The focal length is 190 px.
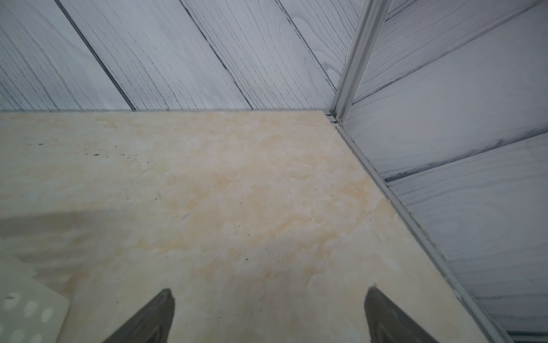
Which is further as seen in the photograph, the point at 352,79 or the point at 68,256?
the point at 352,79

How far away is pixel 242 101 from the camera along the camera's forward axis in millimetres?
389

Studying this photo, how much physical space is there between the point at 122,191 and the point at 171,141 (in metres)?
0.096

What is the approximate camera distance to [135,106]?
0.355m

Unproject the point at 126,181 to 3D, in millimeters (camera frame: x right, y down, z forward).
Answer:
(-173, 2, 230)

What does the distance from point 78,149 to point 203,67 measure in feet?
0.721

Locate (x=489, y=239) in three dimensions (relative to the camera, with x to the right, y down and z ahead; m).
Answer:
(0.256, 0.065, 0.224)

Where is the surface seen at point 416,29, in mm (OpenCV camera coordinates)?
(211, -202, 276)

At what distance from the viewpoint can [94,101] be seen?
0.332m

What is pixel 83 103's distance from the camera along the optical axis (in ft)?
1.081

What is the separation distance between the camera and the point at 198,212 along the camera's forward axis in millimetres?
213

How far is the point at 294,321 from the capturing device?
6.23 inches

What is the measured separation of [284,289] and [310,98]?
36.0 centimetres

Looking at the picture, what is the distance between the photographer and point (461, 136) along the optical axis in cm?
24.2

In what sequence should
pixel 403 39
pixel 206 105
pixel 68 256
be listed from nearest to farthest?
pixel 68 256
pixel 403 39
pixel 206 105

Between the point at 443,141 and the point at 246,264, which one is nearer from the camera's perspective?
the point at 246,264

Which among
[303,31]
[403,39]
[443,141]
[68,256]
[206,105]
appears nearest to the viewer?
[68,256]

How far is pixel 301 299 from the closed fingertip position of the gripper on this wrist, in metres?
0.093

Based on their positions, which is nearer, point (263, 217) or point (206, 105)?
point (263, 217)

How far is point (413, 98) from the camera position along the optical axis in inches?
11.50

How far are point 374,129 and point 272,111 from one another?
7.81 inches

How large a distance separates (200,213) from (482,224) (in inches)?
13.06

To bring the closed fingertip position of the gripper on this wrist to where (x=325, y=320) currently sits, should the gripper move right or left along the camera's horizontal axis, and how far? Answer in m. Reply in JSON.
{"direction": "right", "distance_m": 0.046}

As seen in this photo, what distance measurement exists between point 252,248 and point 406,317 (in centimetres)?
14.2

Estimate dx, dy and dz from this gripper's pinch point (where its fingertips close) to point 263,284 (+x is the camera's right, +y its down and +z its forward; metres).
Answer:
(-0.007, 0.038, 0.079)

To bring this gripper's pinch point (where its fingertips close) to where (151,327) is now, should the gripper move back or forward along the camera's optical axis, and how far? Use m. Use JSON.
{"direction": "back", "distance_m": 0.021}

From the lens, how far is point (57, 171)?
0.751ft
